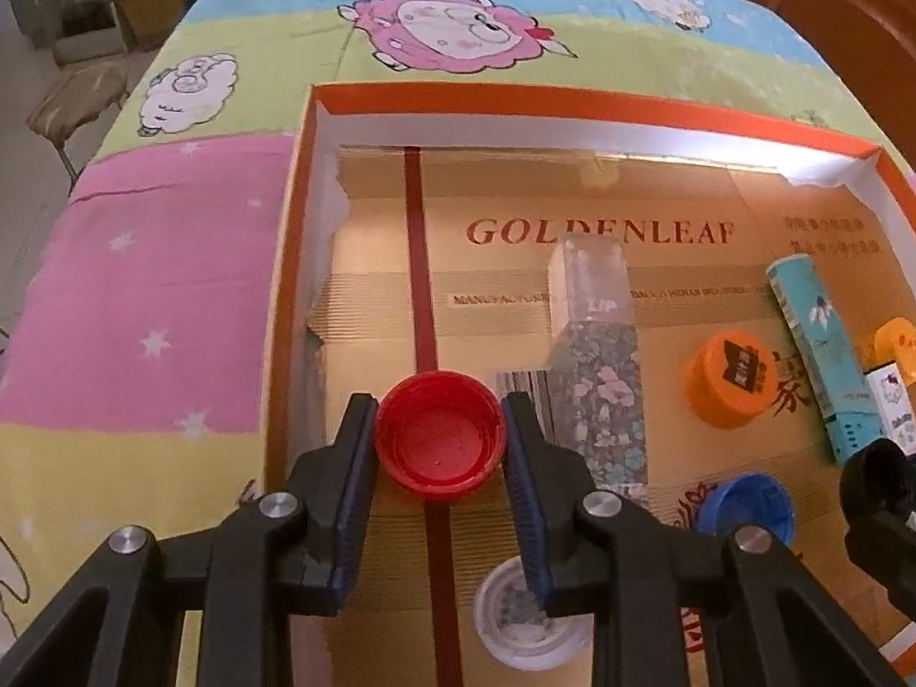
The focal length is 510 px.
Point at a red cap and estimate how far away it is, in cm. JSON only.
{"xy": [439, 438], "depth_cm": 12.2}
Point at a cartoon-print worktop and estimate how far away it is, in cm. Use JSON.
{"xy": [158, 279], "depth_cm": 15.4}
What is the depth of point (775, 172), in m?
0.212
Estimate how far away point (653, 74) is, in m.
0.260
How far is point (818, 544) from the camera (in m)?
0.114
